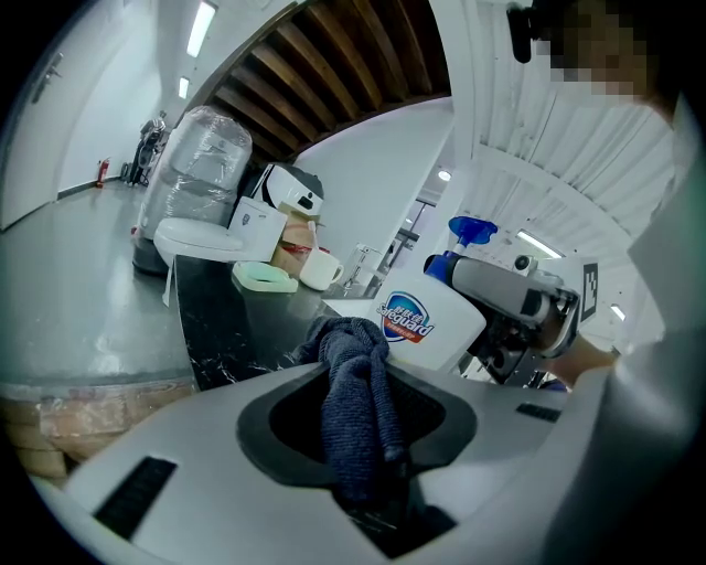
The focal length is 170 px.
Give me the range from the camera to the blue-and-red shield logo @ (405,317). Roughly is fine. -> That's 5 in.
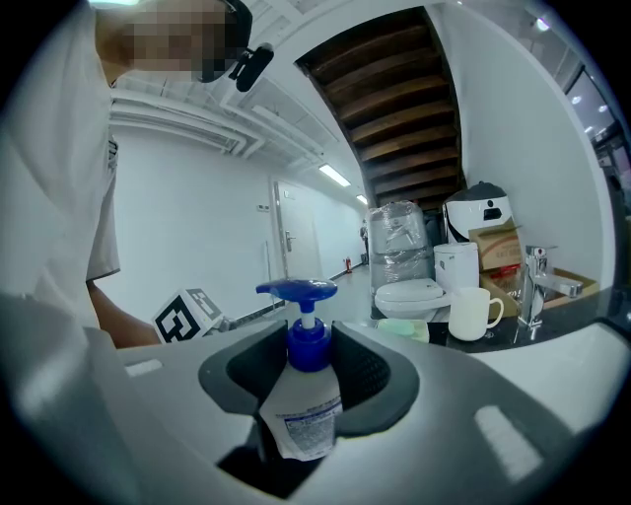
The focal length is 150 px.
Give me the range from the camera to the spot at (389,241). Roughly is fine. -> That's 46 in.
